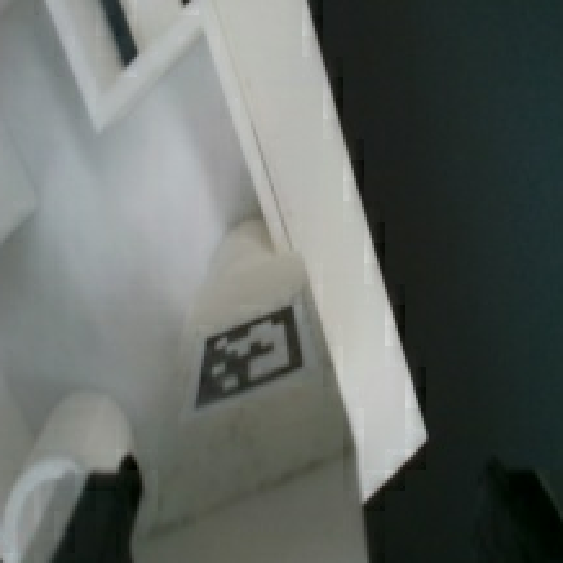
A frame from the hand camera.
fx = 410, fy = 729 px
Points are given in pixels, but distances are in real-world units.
what is distance between the point at (x=27, y=174) and the point at (x=241, y=94) -> Just about 0.073 metres.
Can you tell me which is farther away, the point at (x=463, y=21) or the point at (x=256, y=117)? -> Probably the point at (x=463, y=21).
Identify whichever of the point at (x=104, y=290) and the point at (x=236, y=373) lies farther from the camera. -> The point at (x=104, y=290) is the more distant one.
From the camera, how far is the point at (x=378, y=411)? -> The camera is 0.124 metres from the point at (x=378, y=411).
Compute the depth of the point at (x=27, y=174) in camera coordinates. -> It's about 0.127 metres away.
